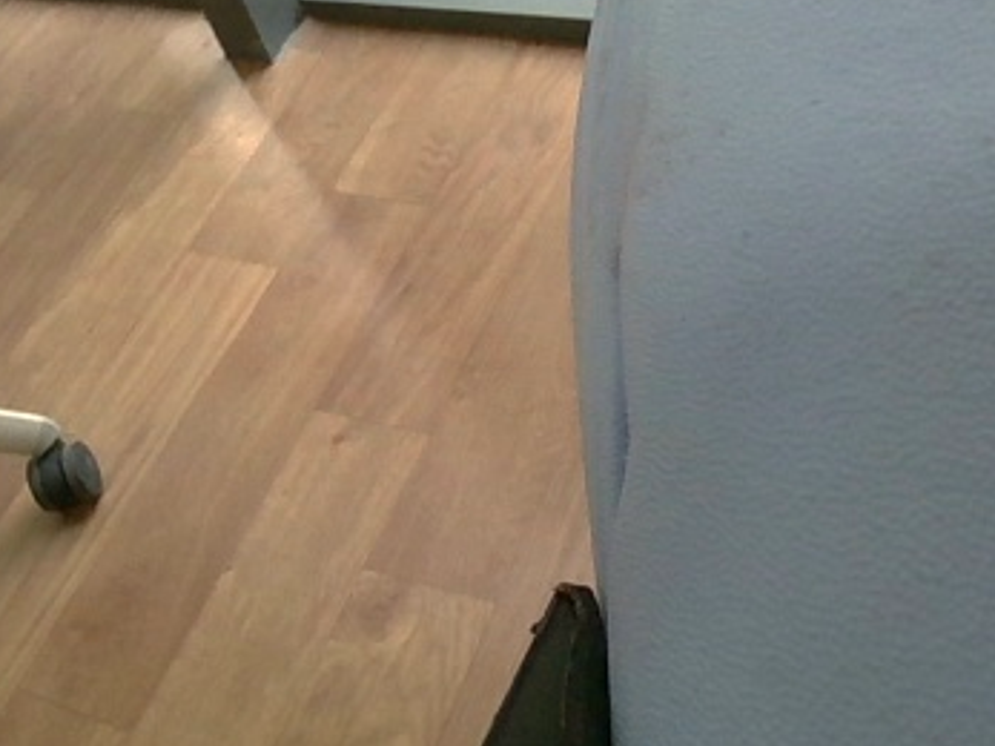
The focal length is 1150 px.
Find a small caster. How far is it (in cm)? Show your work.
Location: (64, 474)
Edges: (27, 477), (101, 477)
Apparent size = 101 - 27 = 74 px
True size ≈ 5.6 cm
Distance from the camera = focal length × true size / apparent size = 1150 × 5.6 / 74 = 87.0 cm
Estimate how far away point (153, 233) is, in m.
1.106
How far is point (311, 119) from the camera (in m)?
1.166
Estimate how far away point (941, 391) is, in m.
0.068
